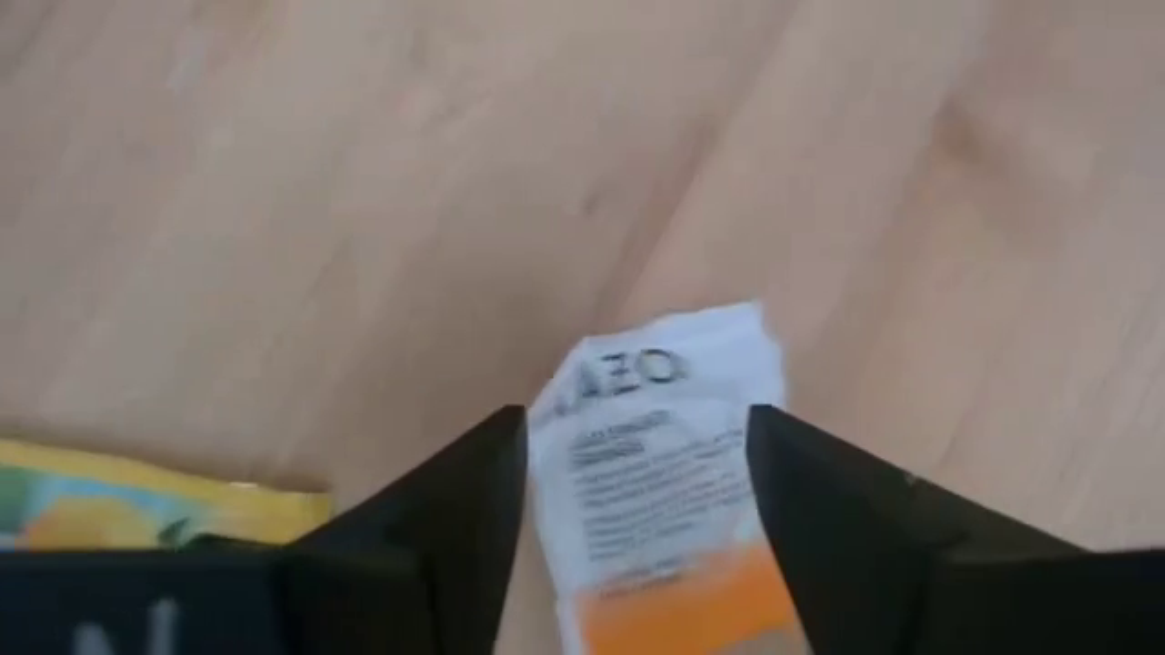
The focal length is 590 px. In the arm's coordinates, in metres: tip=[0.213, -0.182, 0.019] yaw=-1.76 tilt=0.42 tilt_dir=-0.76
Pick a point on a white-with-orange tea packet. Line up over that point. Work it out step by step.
White-with-orange tea packet: at (665, 475)
Going straight down, the gripper lands at: (608, 418)
Error right in the image: about 0.014 m
Error up in the image: about -0.015 m
Image right, in the arm's axes = (cos(yaw), sin(yaw)) = (cos(-1.76), sin(-1.76)) = (-0.188, -0.982)
Image up, in the arm's axes = (-sin(yaw), cos(yaw)) = (0.982, -0.188)
Move = error right * image right + error up * image up = 0.014 * (-0.188, -0.982) + (-0.015) * (0.982, -0.188) = (-0.017, -0.011) m
Goal = tip + move = (0.213, -0.182) + (-0.017, -0.011) = (0.196, -0.193) m
Distance to move = sqrt((-0.017)^2 + (-0.011)^2) = 0.02025 m
Lined up already (within 0.02 m)? 0.02025 >= 0.02, so no
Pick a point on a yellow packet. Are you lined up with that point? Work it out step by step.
Yellow packet: at (110, 513)
Going straight down, the gripper lands at: (608, 418)
Error right in the image: about -0.102 m
Error up in the image: about -0.017 m
Image right, in the arm's axes = (cos(yaw), sin(yaw)) = (cos(-1.76), sin(-1.76)) = (-0.188, -0.982)
Image up, in the arm's axes = (-sin(yaw), cos(yaw)) = (0.982, -0.188)
Move = error right * image right + error up * image up = -0.102 * (-0.188, -0.982) + (-0.017) * (0.982, -0.188) = (0.002, 0.103) m
Goal = tip + move = (0.213, -0.182) + (0.002, 0.103) = (0.215, -0.079) m
Distance to move = sqrt(0.002^2 + 0.103^2) = 0.103 m
Lined up (within 0.02 m)? 0.103 >= 0.02, so no
